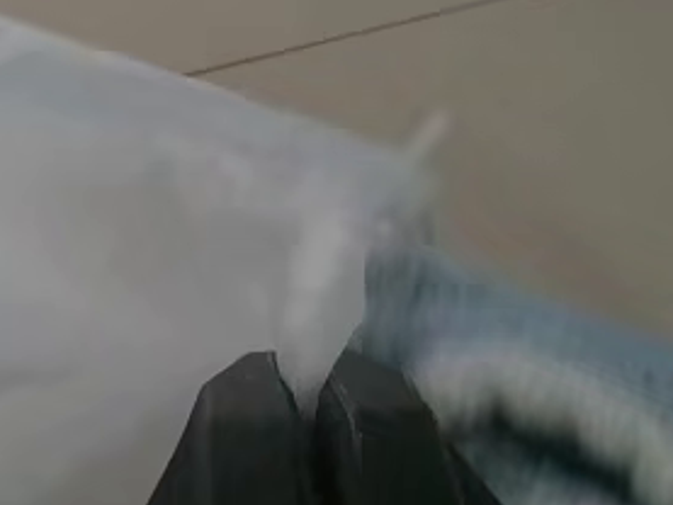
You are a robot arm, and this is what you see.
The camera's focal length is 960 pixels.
Depth of the spot at (x=380, y=328) minus depth of the spot at (x=270, y=477)? Report lengths in millimetres. Answer: 24 millimeters
Please report the distance between the lens and the spot at (x=611, y=496). Report lengths in millimetres. Answer: 87 millimeters
Looking at this photo, what's the depth of the spot at (x=317, y=445)? Report lengths in millimetres. Answer: 77 millimeters
